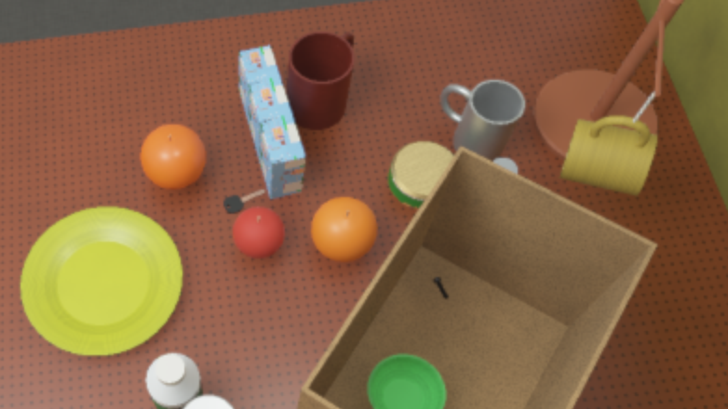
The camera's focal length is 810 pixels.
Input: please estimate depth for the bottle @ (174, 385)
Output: About 80.2 centimeters
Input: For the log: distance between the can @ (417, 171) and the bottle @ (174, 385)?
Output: About 41.9 centimeters
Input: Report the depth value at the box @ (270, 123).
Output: About 99.5 centimeters
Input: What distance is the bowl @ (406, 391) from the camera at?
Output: About 93.7 centimeters
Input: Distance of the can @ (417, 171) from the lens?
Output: About 104.7 centimeters
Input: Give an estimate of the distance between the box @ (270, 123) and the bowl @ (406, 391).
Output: About 35.5 centimeters
